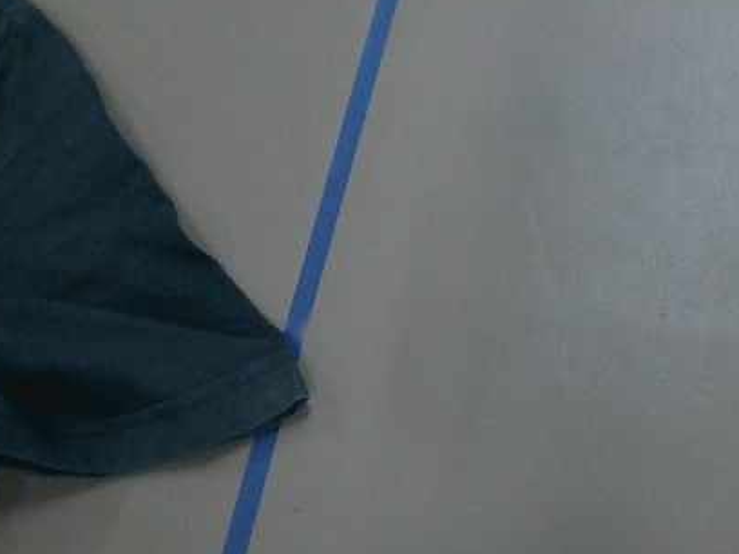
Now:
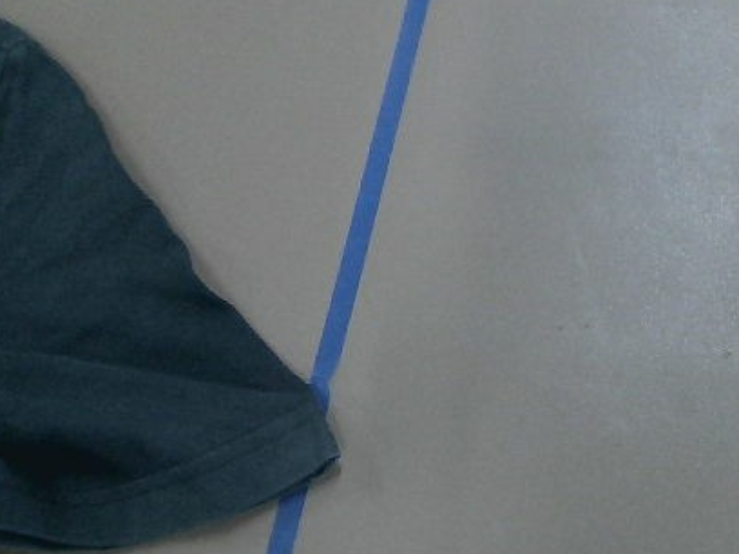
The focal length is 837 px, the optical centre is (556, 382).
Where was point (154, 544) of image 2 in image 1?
[140, 473]
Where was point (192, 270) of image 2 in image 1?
[178, 226]
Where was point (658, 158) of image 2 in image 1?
[609, 133]
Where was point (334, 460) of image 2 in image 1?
[303, 401]
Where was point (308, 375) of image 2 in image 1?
[283, 324]
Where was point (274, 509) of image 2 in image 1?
[249, 444]
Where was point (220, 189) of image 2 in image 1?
[204, 151]
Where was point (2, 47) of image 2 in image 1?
[5, 13]
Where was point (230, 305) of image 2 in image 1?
[212, 258]
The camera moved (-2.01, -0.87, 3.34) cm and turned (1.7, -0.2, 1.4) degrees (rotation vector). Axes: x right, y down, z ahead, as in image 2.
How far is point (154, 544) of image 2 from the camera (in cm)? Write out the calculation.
In image 1: (140, 473)
Lens distortion: small
With the camera's turn undone = (140, 473) rotated by (-1.7, 0.2, -1.4) degrees = (145, 508)
Shift in y = 508 − 544 = -36 px
Pixels from centre = 508 − 382 = 126 px
Depth = (focal length × move down − pixels from centre × move ahead) / shift = (837 × (-0.87) − 126 × 3.34) / (-36) = (-728.19 − 420.84) / (-36) = -1149.03 / (-36) = 31.9 cm
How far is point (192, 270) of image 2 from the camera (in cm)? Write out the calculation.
In image 1: (178, 226)
Lens distortion: small
With the camera's turn undone = (178, 226) rotated by (-1.7, 0.2, -1.4) degrees = (180, 261)
Shift in x = 180 − 192 = -12 px
Pixels from centre = 180 − 556 = -376 px
Depth = (focal length × move right − pixels from centre × move ahead) / shift = (837 × (-2.01) − (-376) × 3.34) / (-12) = (-1682.37 − (-1255.84)) / (-12) = -426.53 / (-12) = 35.5 cm
